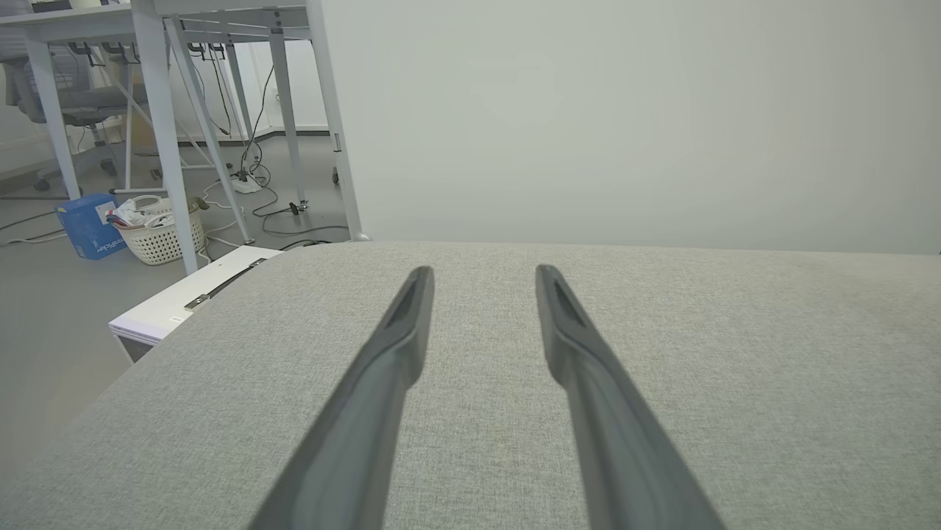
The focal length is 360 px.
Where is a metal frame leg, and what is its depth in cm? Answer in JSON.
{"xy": [279, 54], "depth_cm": 130.3}
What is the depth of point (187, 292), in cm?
73.9
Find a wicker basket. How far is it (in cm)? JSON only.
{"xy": [151, 241], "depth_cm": 116.9}
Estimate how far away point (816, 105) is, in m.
0.53
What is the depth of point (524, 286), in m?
0.37
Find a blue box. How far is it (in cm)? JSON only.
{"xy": [96, 238], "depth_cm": 125.1}
